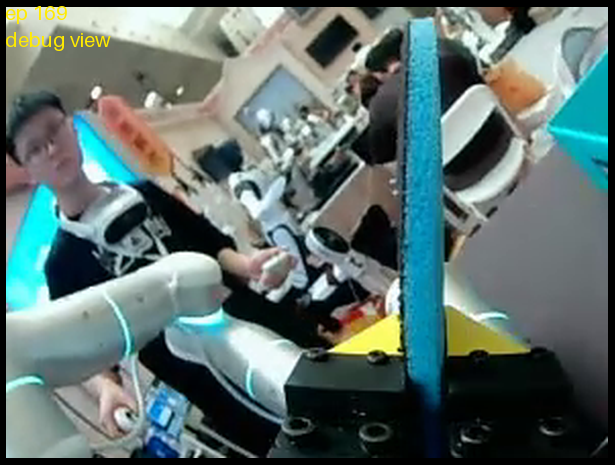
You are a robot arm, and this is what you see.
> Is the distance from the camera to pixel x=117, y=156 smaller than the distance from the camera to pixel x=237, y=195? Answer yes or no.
Yes.
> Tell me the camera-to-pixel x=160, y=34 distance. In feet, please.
23.0 ft or so.
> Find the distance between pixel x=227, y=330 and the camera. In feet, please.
It's 2.1 ft away.
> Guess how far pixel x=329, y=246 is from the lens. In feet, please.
It's 7.0 ft away.
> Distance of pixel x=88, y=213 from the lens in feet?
Its depth is about 3.1 ft.
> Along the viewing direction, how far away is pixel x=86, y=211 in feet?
I'd estimate 3.1 ft.
